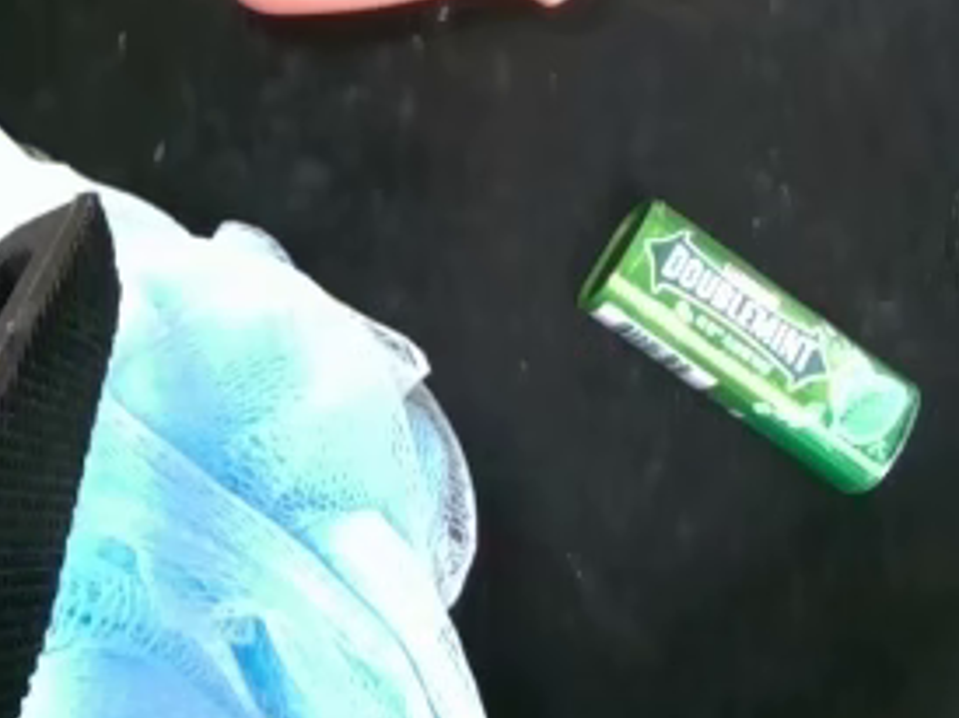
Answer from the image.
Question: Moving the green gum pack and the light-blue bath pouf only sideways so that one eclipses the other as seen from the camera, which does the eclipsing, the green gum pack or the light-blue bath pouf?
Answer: The light-blue bath pouf

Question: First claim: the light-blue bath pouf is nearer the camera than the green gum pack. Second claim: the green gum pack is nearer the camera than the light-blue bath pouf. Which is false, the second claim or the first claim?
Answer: The second claim

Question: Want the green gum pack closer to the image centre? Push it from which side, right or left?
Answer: Right

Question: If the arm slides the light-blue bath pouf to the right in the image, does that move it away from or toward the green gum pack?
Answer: Toward

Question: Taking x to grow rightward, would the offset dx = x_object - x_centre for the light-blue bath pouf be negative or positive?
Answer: Negative

